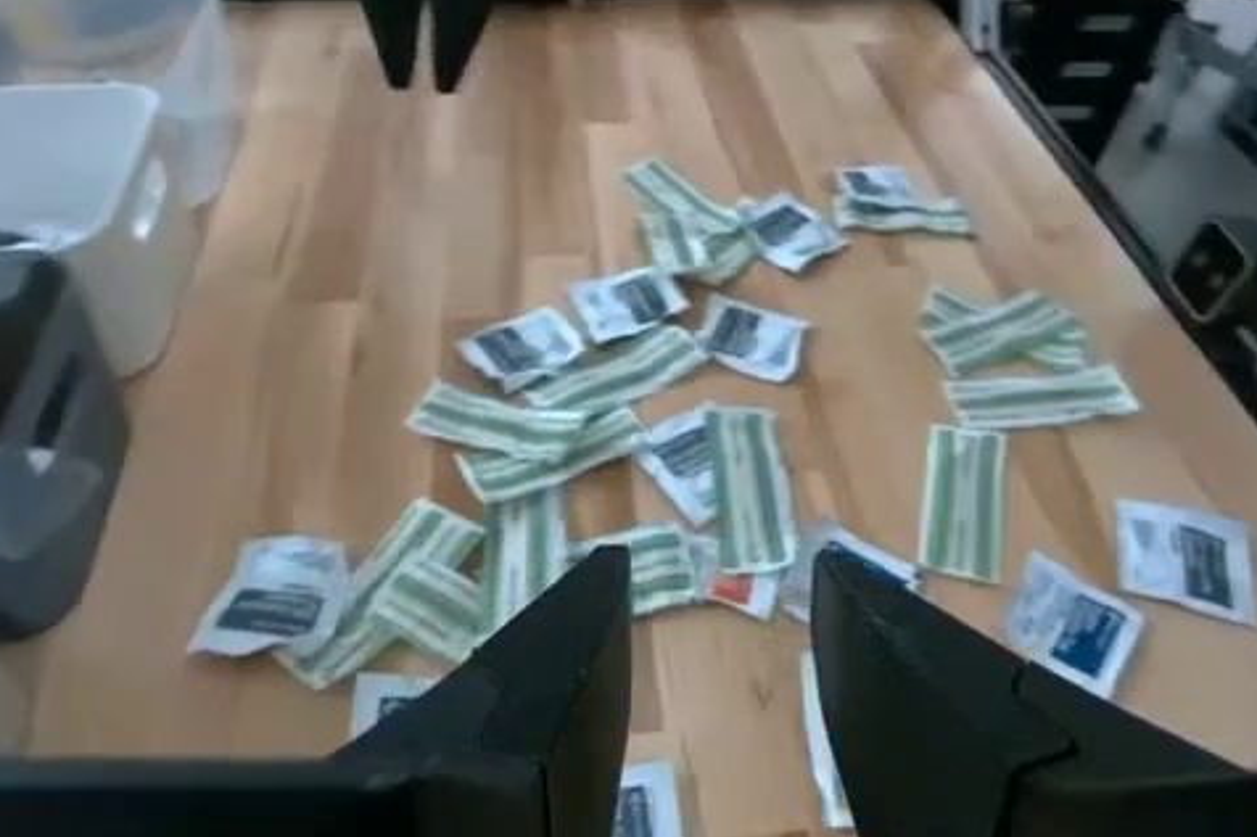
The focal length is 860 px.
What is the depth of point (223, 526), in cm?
35.5
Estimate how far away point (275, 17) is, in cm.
66.1
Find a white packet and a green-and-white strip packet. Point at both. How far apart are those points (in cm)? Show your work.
White packet: pixel (1184, 547), depth ≈ 36.8 cm
Green-and-white strip packet: pixel (489, 423), depth ≈ 39.5 cm
Difference across the image ≈ 31.1 cm
Depth difference = 39.5 − 36.8 = 2.7 cm
Straight-line distance = √(difference across the image² + depth difference²) = √(31.1² + 2.7²) = 31.2 cm
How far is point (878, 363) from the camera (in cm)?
43.7
